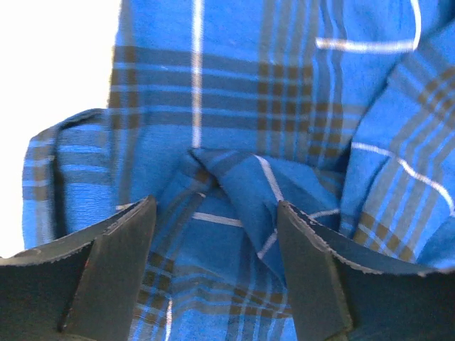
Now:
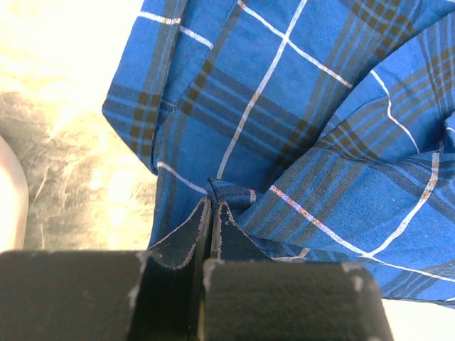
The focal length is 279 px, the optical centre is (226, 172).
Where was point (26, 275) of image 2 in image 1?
on the gripper
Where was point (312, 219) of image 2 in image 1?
out of view
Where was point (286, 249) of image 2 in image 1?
out of view
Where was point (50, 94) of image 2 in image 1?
out of view
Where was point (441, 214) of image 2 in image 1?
out of view
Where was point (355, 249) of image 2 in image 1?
out of view
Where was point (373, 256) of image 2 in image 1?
out of view
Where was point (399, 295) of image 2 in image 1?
out of view
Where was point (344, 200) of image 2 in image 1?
out of view
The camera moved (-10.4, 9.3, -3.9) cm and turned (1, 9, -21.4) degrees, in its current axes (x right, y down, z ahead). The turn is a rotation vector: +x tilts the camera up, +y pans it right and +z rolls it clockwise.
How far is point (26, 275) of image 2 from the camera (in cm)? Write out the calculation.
Match in image 1: it moves with the camera, so can't triangulate
Estimated depth ≈ 3.2 cm
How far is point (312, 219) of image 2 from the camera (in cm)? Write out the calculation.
Match in image 1: out of view, so can't triangulate
Estimated depth ≈ 17.1 cm
